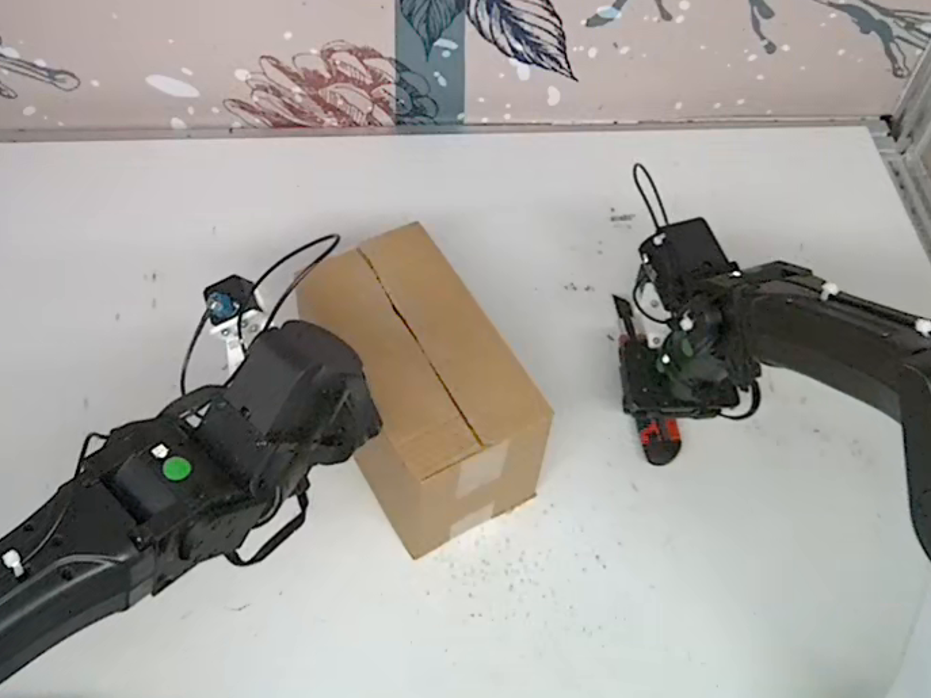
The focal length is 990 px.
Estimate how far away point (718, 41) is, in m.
1.195
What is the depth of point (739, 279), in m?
0.747
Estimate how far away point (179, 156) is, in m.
1.257
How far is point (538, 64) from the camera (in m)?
1.221
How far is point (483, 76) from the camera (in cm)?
123.0
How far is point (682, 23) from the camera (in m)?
1.172
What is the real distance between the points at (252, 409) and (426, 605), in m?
0.385
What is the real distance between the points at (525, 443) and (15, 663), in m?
0.427
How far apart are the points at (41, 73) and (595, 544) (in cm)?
83.9
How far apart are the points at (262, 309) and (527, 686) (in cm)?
40.7
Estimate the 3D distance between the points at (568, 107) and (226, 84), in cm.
43.3
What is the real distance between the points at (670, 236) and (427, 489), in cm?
29.1
